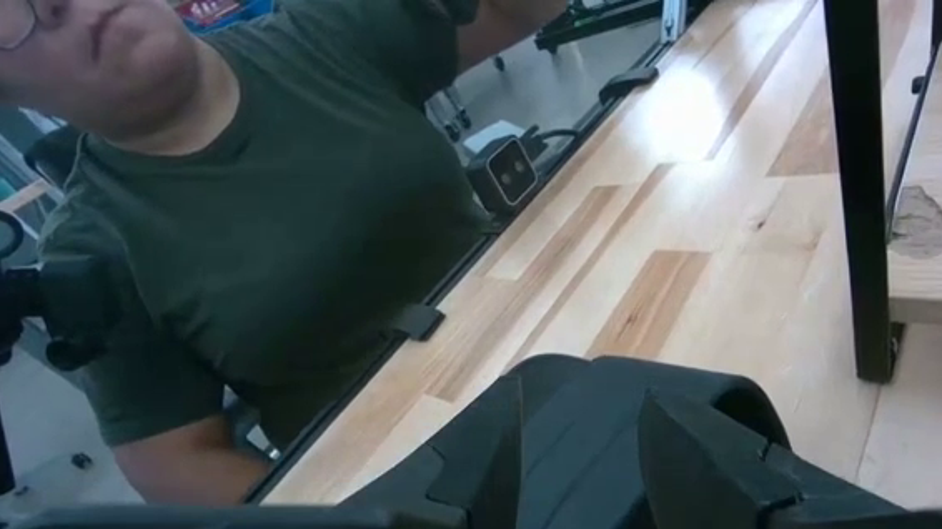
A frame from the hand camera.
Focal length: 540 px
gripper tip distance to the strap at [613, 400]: 3 inches.
